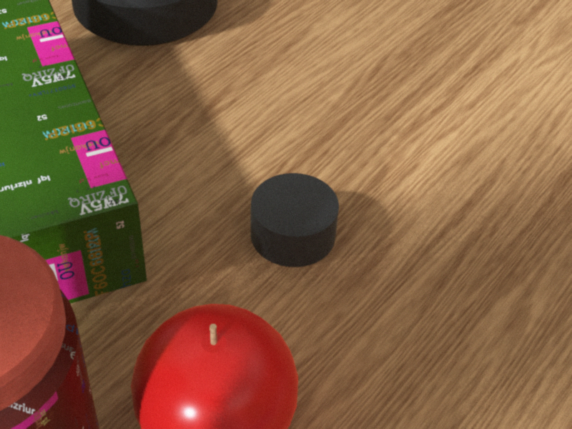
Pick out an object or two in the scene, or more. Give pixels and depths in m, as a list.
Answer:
- cap (294, 219): 0.458 m

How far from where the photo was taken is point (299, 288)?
45.8cm

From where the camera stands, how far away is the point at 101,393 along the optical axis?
0.41 m

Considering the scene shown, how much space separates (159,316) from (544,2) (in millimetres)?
361

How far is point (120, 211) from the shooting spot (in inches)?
16.38

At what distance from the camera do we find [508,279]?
1.531ft

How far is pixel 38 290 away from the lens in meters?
0.30

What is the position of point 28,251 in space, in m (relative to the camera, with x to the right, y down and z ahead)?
(-0.086, 0.012, 0.310)

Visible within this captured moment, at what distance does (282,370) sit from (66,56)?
8.61 inches

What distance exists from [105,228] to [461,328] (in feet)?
0.57

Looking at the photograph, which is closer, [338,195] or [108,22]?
[338,195]

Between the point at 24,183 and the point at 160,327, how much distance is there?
10.1cm

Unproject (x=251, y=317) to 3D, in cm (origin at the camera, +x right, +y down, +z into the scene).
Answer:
(-1.4, 4.1, 37.5)

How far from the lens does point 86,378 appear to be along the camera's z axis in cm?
32.8

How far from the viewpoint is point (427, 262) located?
0.47m

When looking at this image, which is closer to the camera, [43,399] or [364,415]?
[43,399]

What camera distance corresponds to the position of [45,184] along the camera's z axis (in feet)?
1.38

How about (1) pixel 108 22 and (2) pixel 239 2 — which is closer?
(1) pixel 108 22
